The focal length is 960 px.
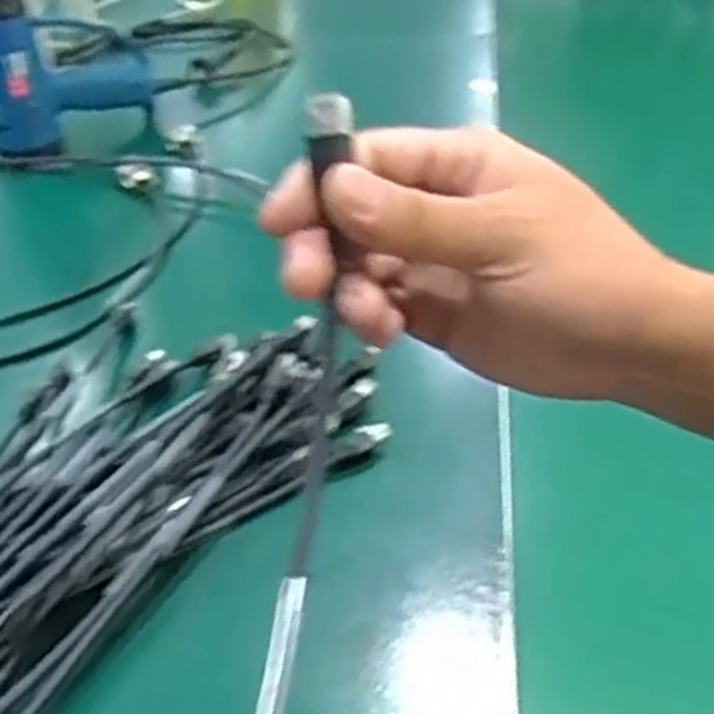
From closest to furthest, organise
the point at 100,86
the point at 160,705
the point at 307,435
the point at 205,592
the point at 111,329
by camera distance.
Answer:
1. the point at 160,705
2. the point at 205,592
3. the point at 307,435
4. the point at 111,329
5. the point at 100,86

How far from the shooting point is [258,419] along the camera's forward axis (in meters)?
0.575

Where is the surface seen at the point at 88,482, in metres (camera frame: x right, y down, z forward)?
(-0.158, 0.074, 0.567)

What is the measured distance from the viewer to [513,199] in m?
0.311

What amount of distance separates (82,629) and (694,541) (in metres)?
0.903

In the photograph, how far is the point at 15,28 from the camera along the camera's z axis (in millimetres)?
965

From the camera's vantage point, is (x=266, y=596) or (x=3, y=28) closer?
(x=266, y=596)

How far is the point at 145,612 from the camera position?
1.614ft

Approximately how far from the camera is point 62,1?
1.508 m

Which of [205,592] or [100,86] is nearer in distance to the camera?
[205,592]

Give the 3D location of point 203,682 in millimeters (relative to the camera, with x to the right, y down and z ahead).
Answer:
(-74, 157, 472)

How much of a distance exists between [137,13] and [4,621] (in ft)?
4.574

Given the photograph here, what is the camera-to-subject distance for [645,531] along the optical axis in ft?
3.924

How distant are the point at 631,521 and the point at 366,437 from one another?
0.726 m

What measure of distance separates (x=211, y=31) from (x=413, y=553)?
109.2cm

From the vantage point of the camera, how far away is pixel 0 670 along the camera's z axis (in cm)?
44.1

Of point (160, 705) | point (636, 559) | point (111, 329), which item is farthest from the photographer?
point (636, 559)

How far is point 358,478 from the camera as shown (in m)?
0.567

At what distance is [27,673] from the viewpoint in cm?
44.7

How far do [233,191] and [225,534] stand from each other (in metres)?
0.473

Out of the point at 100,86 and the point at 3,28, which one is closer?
the point at 3,28

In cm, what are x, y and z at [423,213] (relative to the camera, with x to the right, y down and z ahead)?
(2.1, -4.6, 30.7)

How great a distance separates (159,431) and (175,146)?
1.786 ft
